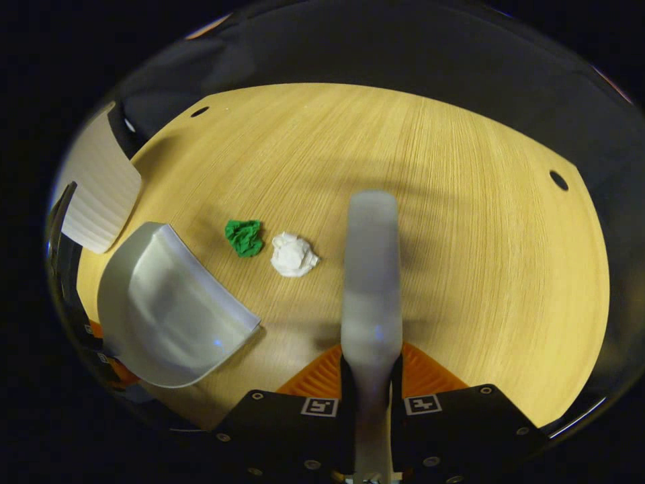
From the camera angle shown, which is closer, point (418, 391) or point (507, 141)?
point (418, 391)

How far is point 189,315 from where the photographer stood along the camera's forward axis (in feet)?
0.611

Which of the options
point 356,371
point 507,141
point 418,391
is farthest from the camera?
point 507,141

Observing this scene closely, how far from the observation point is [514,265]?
15.0 centimetres

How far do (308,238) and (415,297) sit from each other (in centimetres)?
11.0

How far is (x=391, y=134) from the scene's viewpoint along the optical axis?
0.229m

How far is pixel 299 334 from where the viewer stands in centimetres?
16.8

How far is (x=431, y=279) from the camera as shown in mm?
163

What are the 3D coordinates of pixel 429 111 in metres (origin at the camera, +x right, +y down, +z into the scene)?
(0.153, -0.236, 0.247)

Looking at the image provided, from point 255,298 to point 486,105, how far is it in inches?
17.87

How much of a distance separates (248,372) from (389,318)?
0.497 ft

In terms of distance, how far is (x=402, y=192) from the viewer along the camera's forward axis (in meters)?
0.197

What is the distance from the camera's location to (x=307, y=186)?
21.8 cm

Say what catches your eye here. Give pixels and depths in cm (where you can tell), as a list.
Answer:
- dustpan (164, 306)
- small grey broom (372, 263): 11.3 cm
- bin (101, 188)
- white wad (293, 255): 17.4 cm

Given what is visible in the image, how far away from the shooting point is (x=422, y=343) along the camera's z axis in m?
0.146

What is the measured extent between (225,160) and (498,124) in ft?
1.477

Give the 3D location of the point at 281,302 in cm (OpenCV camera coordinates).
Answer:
(-3.7, 5.9, 18.0)

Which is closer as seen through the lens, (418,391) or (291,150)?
(418,391)
